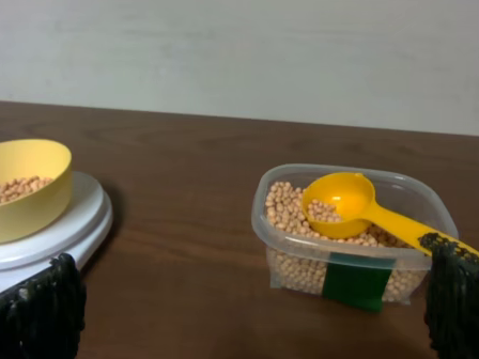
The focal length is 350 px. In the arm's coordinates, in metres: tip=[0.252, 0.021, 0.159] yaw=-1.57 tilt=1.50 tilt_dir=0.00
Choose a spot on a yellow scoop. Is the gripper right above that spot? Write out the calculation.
Yellow scoop: pixel (344, 189)
Spot straight below the gripper: below the image
Offset right in the image ≈ 0.089 m
Offset up in the image ≈ 0.207 m
Image right, in the arm's axes = (cos(yaw), sin(yaw)) = (cos(-1.57), sin(-1.57)) = (0.001, -1.000)
Image up, in the arm's axes = (-sin(yaw), cos(yaw)) = (1.000, 0.001)
Move = offset right · image right + offset up · image up = 0.089 · (0.001, -1.000) + 0.207 · (1.000, 0.001) = (0.207, -0.089) m
New position = tip + move = (0.252, 0.021) + (0.207, -0.089) = (0.459, -0.068) m
Distance to move = √(0.207² + (-0.089)²) = 0.225 m
Lined up (within 0.02 m)? 0.225 ≥ 0.02, so no
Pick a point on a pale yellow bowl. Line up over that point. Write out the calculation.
Pale yellow bowl: pixel (2, 161)
Spot straight below the gripper: below the image
Offset right in the image ≈ -0.244 m
Offset up in the image ≈ 0.232 m
Image right, in the arm's axes = (cos(yaw), sin(yaw)) = (cos(-1.57), sin(-1.57)) = (0.001, -1.000)
Image up, in the arm's axes = (-sin(yaw), cos(yaw)) = (1.000, 0.001)
Move = offset right · image right + offset up · image up = -0.244 · (0.001, -1.000) + 0.232 · (1.000, 0.001) = (0.232, 0.244) m
New position = tip + move = (0.252, 0.021) + (0.232, 0.244) = (0.484, 0.265) m
Distance to move = √(0.232² + 0.244²) = 0.337 m
Lined up to begin with (within 0.02 m)? 0.337 ≥ 0.02, so no
